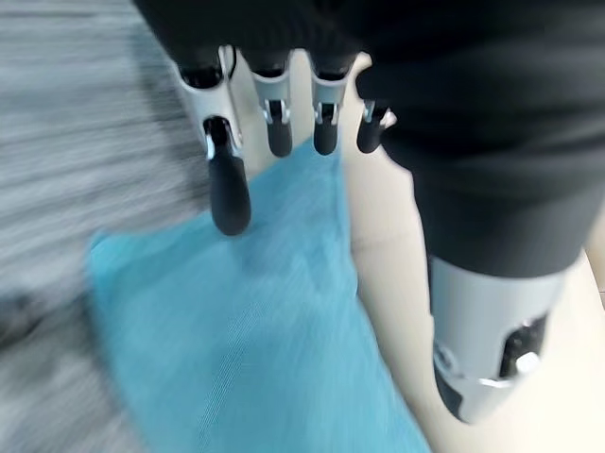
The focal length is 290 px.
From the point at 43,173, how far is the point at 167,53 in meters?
0.157

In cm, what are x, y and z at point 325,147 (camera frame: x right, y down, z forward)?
(1.0, -6.1, 18.7)

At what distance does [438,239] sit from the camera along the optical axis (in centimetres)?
6.8

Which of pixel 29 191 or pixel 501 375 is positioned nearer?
pixel 501 375

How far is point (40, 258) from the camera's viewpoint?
17.3cm

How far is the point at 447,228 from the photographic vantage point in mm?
64

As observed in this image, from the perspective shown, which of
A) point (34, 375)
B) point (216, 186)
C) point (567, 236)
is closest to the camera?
point (567, 236)

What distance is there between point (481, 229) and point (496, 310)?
2.1 cm

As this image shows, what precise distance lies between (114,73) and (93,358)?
0.187 metres

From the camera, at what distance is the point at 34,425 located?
6.41 inches

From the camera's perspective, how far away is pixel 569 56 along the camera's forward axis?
0.134 feet

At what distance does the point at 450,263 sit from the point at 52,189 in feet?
0.727

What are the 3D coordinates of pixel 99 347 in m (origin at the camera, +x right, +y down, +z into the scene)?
(-0.131, 0.065, 0.186)

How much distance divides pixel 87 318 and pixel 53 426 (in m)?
0.061

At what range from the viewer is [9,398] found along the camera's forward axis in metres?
0.159

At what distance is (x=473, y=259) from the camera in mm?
64

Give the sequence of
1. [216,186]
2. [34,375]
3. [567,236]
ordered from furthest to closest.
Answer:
1. [34,375]
2. [216,186]
3. [567,236]

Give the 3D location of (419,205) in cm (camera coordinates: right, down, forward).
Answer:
(2.5, -0.9, 6.9)

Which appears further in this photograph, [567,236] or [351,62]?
[351,62]

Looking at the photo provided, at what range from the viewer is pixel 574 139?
47mm

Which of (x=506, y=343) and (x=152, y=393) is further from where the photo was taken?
(x=152, y=393)

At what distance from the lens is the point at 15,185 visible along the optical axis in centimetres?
17.0

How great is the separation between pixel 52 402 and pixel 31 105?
17.5 cm
